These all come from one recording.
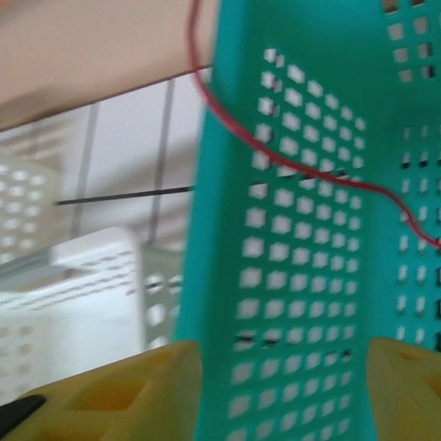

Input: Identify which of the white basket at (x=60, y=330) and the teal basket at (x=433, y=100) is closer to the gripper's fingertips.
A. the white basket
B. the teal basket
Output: B
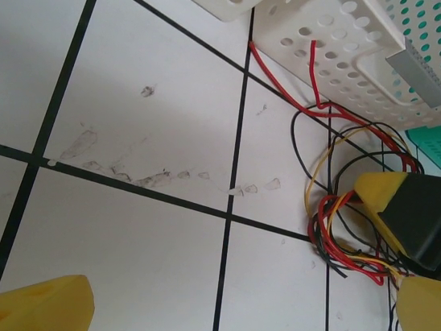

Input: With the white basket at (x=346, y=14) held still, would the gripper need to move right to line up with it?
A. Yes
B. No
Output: A
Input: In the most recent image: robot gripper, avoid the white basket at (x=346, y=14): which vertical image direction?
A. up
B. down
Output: B
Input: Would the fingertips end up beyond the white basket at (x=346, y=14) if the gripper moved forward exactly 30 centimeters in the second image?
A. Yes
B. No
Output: A
